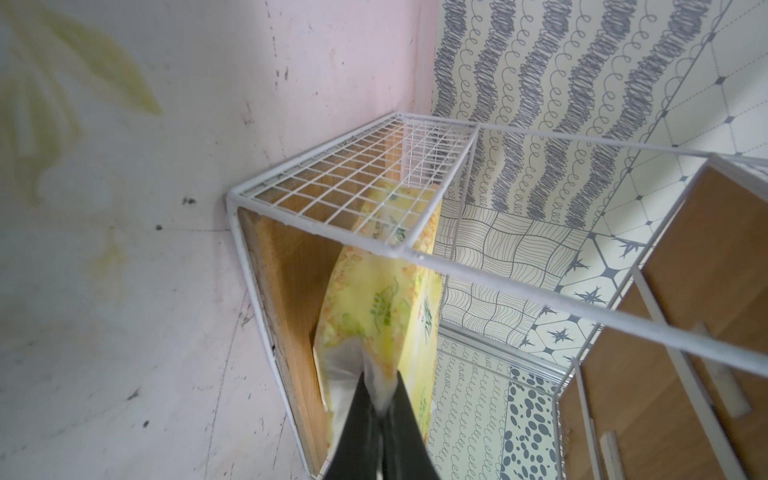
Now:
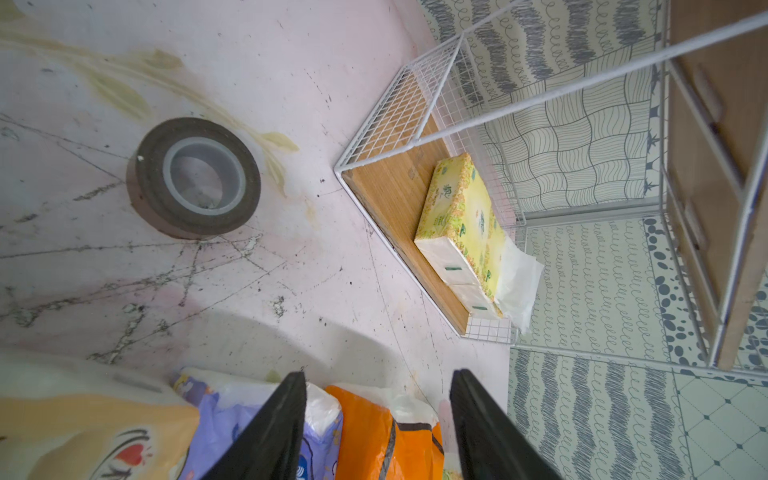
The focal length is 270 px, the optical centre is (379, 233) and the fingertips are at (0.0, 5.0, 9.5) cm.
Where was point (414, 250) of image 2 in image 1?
[304, 357]
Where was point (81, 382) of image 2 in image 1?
out of view
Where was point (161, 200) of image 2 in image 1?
out of view
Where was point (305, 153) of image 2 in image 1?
[174, 130]
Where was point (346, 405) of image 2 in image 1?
out of view
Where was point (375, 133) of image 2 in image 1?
[331, 173]
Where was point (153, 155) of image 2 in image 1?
out of view
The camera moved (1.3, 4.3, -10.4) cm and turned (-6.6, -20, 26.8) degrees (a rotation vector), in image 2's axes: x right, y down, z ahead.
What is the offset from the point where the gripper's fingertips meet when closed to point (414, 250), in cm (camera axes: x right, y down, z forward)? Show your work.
Match in image 1: (304, 357)
Lens distortion: small
Without the rotation = (304, 357) rotated by (6.6, 20, -26.8) degrees = (452, 320)
Parallax in y = 320 − 250 = 70 px
Pixels from centre = 320 − 233 = 87 px
Depth = (focal length × move down − pixels from centre × move ahead) ÷ parallax = (270 × 4.3 − 87 × (-10.4)) ÷ 70 = (1161 − (-904.8)) ÷ 70 = 2065.8 ÷ 70 = 29.5 cm
Right of the camera ≈ 3.8 cm
Down from the camera ≈ 1.7 cm
From the fingertips = (right, down, depth) − fingertips = (3.8, 1.7, 29.5) − (0.0, 5.0, 9.5) = (3.8, -3.3, 20.0) cm
Between the fingers? no
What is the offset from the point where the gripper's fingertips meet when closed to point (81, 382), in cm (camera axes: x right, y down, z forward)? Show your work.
Match in image 1: out of view, so can't triangulate
Depth ≈ 8.8 cm
Right of the camera ≈ -9.7 cm
Down from the camera ≈ 4.6 cm
From the fingertips = (right, down, depth) − fingertips = (-9.7, 4.6, 8.8) − (0.0, 5.0, 9.5) = (-9.7, -0.4, -0.7) cm
Between the fingers? no
